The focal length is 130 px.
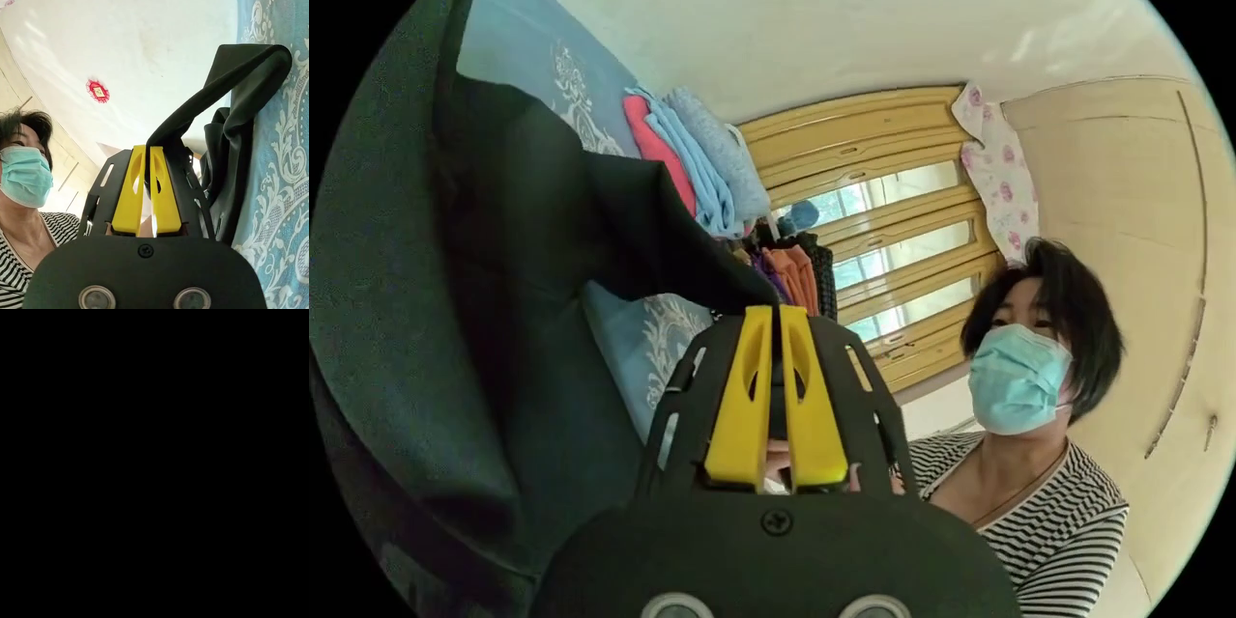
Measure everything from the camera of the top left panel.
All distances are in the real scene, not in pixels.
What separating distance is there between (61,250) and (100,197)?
3.7 centimetres

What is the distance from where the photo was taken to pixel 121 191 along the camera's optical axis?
0.076 m

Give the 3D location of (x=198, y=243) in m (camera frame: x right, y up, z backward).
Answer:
(0.020, -0.038, -0.048)

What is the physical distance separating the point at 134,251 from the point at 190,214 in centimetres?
3.6

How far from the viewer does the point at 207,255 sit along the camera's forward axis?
4.4 centimetres

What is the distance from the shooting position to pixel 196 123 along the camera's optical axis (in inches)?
42.23

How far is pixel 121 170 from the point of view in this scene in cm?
8.8

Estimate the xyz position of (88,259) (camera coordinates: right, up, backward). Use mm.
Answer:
(-26, -43, -39)

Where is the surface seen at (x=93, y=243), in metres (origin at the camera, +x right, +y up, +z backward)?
(-0.025, -0.038, -0.045)

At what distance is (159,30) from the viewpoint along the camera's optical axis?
0.567m

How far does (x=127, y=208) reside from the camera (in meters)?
0.068

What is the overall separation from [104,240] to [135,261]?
16 millimetres

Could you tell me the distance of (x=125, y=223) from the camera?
0.061 metres

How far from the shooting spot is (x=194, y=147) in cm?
134.2

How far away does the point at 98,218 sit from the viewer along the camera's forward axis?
0.198 feet
